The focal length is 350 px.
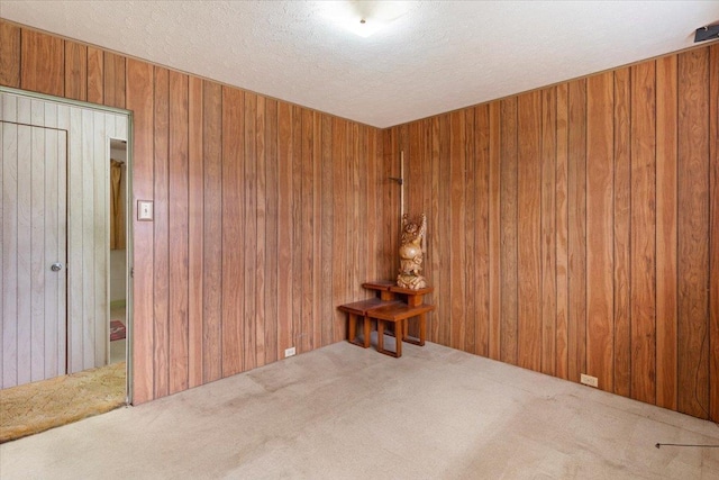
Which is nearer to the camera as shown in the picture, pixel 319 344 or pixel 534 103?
pixel 534 103

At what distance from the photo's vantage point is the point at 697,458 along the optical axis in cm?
191

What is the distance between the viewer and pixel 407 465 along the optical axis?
184 cm

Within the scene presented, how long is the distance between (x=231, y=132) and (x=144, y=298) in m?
1.47

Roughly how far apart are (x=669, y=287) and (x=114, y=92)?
13.1 feet

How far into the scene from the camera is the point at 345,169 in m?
3.86

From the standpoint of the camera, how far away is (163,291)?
258cm

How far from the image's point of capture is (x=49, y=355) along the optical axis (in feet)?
9.70

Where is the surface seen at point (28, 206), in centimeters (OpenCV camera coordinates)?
(-268, -27, 283)

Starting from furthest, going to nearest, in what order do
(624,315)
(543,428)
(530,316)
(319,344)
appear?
1. (319,344)
2. (530,316)
3. (624,315)
4. (543,428)

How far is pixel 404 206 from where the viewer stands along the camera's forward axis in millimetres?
4043

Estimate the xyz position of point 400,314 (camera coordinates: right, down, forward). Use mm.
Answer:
(395, 715, 3375)

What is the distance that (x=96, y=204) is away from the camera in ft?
10.3

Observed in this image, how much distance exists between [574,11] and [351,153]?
2393mm

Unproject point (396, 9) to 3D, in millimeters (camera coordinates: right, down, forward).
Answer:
(195, -1228, 1866)

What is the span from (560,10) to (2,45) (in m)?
3.14

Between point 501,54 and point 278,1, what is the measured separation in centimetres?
149

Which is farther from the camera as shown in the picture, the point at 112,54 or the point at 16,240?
the point at 16,240

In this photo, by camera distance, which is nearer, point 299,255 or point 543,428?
point 543,428

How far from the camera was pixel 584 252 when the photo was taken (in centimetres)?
276

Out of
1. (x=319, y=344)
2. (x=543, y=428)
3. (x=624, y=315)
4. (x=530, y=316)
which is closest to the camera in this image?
(x=543, y=428)

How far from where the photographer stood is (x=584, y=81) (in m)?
2.72

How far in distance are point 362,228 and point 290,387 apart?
76.2 inches
